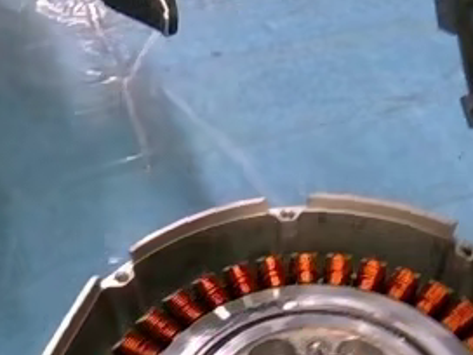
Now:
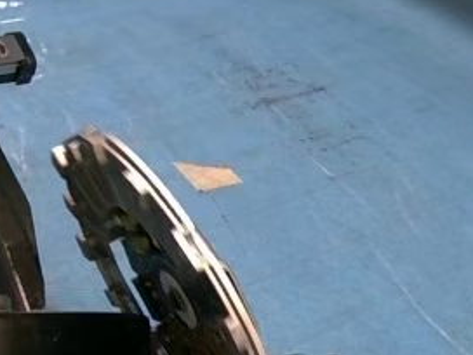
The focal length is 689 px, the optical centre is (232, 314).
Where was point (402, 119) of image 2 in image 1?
out of view
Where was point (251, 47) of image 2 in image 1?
out of view
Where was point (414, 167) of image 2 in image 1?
out of view
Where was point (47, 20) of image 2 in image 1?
out of view
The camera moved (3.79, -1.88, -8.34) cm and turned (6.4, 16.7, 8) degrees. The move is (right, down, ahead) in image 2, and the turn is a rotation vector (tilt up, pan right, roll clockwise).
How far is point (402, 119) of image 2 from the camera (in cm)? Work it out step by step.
Same point in image 1: out of view, so can't triangulate
Depth: about 41.5 cm
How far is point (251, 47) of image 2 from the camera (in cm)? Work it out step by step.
Same point in image 1: out of view, so can't triangulate
Depth: about 46.7 cm
